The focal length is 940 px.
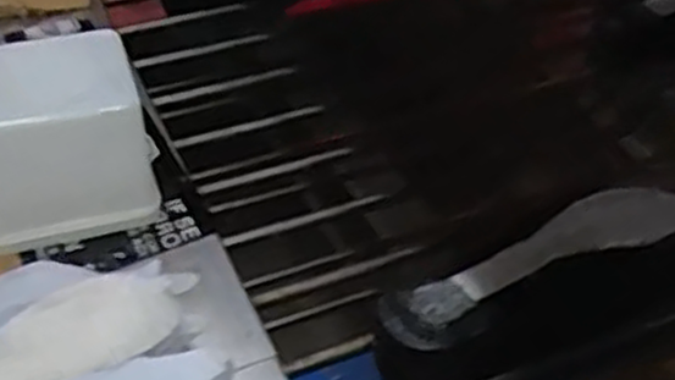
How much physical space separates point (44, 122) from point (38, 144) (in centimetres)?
1.8

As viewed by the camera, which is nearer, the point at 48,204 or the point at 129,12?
the point at 48,204

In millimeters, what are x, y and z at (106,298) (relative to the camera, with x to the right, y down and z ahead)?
(-137, 64, 566)

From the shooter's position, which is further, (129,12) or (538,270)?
(129,12)

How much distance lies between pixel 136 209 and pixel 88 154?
5.7cm

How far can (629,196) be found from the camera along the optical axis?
0.68 m

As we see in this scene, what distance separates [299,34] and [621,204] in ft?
2.45

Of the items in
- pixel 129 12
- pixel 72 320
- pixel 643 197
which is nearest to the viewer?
pixel 72 320

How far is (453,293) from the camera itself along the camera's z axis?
63.0 centimetres

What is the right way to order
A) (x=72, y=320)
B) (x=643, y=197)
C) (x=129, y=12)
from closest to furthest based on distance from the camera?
(x=72, y=320) → (x=643, y=197) → (x=129, y=12)

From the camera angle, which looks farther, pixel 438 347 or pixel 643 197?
pixel 643 197

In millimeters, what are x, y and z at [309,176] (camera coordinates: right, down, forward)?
(-34, -16, 1143)

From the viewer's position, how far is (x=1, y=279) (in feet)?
1.94

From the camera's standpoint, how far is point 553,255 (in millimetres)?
653

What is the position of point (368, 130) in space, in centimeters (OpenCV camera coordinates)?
(4.2, -8.2, 128.8)

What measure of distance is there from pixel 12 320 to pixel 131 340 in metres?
0.07

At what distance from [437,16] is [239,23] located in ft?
1.65

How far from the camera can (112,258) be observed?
0.65 m

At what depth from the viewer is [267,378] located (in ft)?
1.93

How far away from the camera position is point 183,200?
0.69 meters

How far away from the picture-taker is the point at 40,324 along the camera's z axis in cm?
54.6

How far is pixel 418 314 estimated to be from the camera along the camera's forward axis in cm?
61.9

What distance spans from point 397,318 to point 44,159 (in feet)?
0.82
